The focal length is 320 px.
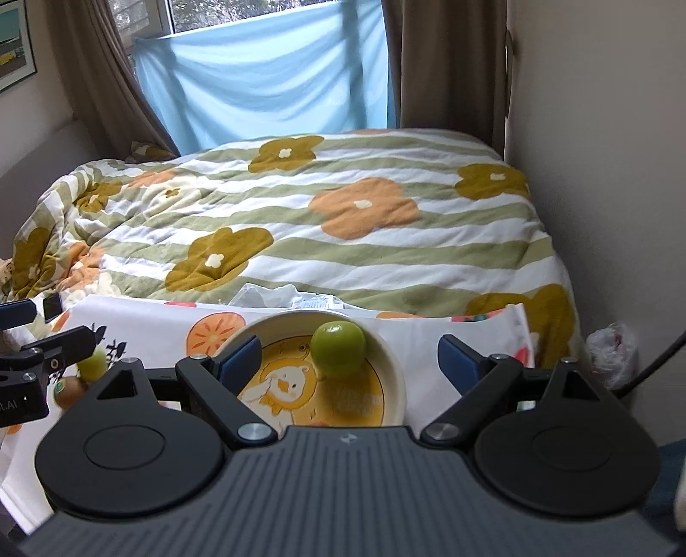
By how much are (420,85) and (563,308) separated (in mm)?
1033

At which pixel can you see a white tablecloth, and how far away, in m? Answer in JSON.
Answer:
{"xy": [141, 326], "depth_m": 0.378}

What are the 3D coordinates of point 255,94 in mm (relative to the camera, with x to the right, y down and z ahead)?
(-436, -808, 1338)

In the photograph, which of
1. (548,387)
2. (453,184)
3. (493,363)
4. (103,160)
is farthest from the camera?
(103,160)

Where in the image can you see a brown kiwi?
(66, 392)

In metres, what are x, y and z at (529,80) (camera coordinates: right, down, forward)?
(0.644, -0.644, 0.856)

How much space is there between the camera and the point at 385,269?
0.662 meters

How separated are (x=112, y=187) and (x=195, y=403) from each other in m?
1.436

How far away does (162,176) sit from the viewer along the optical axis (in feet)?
3.559

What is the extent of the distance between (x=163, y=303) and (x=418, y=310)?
1.409 feet

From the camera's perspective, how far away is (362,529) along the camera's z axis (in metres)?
0.034

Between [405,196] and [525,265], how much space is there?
14.80 inches

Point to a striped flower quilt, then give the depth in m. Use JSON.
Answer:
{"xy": [333, 223], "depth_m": 0.780}

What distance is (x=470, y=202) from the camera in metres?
0.787

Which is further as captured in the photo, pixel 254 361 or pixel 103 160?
pixel 103 160

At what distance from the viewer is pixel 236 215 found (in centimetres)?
86.6

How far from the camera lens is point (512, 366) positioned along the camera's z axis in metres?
0.084

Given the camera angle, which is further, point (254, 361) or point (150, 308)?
point (150, 308)

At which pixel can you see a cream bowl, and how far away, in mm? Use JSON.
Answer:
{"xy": [396, 369], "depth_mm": 274}

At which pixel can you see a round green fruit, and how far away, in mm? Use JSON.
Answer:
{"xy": [338, 349], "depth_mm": 283}

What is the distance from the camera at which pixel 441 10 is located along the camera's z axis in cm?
88.3

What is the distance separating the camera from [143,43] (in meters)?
1.075
